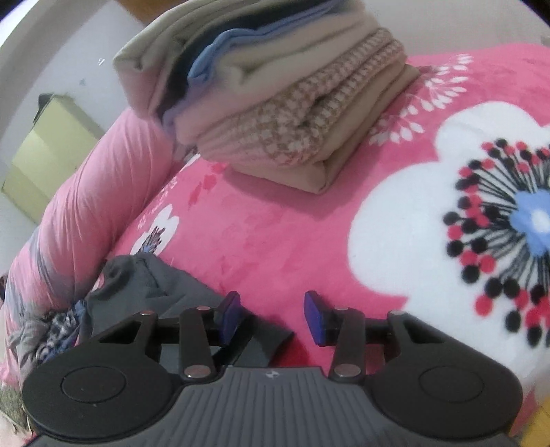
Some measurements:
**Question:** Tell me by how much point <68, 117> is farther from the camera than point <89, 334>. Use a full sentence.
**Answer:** The difference in camera distance, point <68, 117> minus point <89, 334>, is 1033 millimeters.

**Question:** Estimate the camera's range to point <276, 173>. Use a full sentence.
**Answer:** The distance between the lens and point <276, 173> is 266 millimeters.

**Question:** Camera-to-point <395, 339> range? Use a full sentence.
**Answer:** Judging by eye, point <395, 339> is 68 millimeters from the camera.

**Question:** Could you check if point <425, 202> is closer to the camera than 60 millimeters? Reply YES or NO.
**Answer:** NO

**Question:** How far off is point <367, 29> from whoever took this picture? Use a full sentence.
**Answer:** The distance from the camera to point <367, 29> is 188 millimeters.

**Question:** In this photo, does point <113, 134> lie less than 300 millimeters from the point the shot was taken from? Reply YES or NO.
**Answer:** NO

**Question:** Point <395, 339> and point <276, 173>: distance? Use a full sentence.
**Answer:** The real-world distance between point <395, 339> and point <276, 173> is approximately 223 millimeters.

